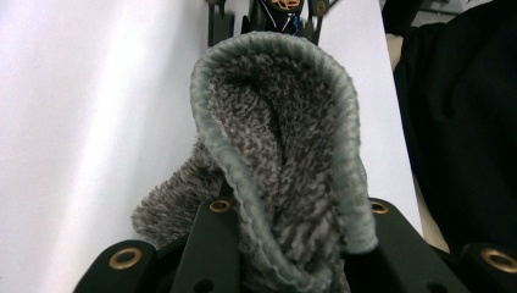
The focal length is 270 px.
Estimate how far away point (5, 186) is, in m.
0.164
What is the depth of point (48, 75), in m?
0.192
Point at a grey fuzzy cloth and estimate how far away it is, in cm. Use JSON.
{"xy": [273, 98], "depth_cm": 9.7}
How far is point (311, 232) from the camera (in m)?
0.065
